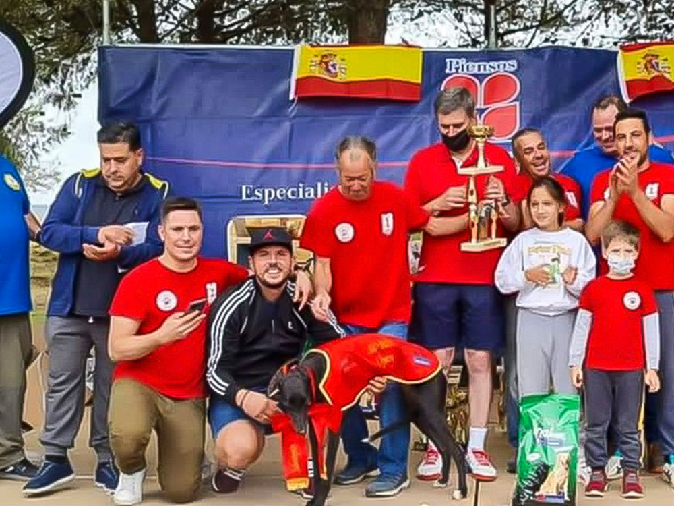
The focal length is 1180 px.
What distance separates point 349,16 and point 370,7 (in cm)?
24

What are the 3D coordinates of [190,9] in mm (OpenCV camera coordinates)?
(-1085, -1799, 8754)

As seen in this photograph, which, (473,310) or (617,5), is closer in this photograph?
(473,310)

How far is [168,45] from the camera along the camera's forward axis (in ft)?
21.3

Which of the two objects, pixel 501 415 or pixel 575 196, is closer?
pixel 575 196

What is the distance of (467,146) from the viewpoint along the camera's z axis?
463cm

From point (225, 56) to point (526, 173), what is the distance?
2253 millimetres

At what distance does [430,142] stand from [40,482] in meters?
2.92

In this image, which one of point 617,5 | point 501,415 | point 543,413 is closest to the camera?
point 543,413

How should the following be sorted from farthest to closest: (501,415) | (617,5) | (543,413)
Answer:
(617,5) > (501,415) > (543,413)

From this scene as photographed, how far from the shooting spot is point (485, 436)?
4791mm

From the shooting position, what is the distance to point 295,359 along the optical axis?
4.43 m

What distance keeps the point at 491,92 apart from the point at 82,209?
104 inches

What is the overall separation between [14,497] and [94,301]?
812 millimetres

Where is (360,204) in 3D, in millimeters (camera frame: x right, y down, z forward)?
(90, -189, 4569)

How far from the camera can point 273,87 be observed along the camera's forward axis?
649 cm

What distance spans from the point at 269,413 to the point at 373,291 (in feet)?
2.19

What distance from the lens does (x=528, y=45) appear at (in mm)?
8314

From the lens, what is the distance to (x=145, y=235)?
4.70 meters

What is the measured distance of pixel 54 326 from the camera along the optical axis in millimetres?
4735

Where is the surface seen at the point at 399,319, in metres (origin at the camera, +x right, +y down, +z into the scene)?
(0.25, 0.26, 4.63)

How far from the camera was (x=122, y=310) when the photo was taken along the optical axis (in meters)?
4.37

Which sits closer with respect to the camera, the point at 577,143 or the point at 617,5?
the point at 577,143
